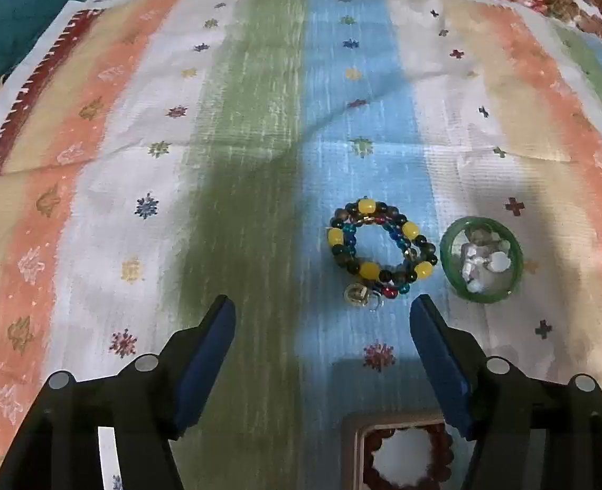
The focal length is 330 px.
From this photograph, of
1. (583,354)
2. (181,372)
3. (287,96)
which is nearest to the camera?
(181,372)

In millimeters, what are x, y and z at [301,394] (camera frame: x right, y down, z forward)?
(-1, 99, 199)

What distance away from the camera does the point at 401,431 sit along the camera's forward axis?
186 mm

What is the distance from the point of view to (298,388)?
20.0 cm

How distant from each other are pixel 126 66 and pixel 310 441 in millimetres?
454

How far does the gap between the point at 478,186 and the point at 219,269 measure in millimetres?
231

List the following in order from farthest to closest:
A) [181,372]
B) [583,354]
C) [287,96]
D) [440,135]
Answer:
[287,96]
[440,135]
[583,354]
[181,372]

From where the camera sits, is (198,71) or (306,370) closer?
(306,370)

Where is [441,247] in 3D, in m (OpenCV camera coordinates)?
(0.109, 0.003, 0.238)

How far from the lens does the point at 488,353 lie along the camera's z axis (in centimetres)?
20.4

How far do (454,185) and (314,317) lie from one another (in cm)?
16.5

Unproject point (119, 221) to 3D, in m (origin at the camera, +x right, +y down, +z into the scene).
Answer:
(-0.156, -0.017, 0.248)

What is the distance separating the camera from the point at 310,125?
28.7 cm

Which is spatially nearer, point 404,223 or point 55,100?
point 404,223

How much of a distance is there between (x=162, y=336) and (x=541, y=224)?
0.331 m

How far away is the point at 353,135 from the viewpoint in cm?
27.9

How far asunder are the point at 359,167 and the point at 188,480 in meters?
0.279

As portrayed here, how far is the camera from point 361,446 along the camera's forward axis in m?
0.135

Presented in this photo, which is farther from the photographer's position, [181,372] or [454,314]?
[454,314]

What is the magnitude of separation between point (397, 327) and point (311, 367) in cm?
6.6

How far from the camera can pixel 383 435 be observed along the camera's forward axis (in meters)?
0.185

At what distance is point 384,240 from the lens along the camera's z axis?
24.3cm

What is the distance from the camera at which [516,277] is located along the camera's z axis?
223 millimetres
